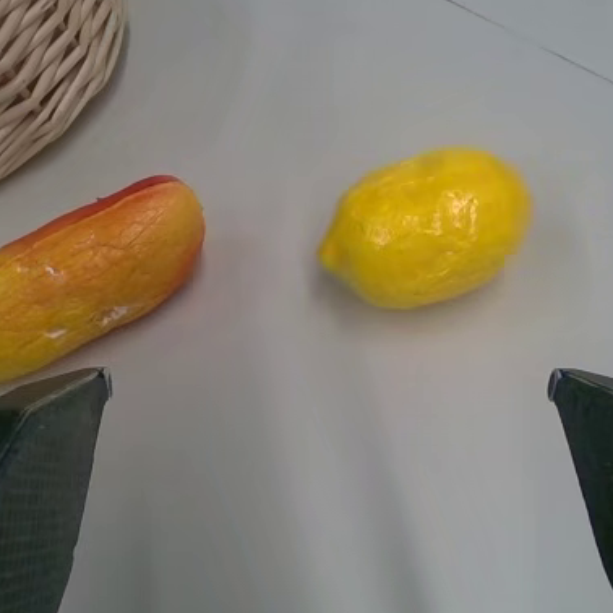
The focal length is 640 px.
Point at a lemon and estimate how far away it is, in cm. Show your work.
Position in the image: (427, 227)
Endpoints: (323, 266), (529, 194)
Span in pixels = √((529 - 323)² + (266 - 194)²) = 218 px
Physical span ≈ 7.6 cm
Distance = focal length × physical span / span in pixels = 640 × 7.6 / 218 = 22.3 cm
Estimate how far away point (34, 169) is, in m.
0.316
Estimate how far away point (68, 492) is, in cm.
8.6
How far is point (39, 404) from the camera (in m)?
0.077
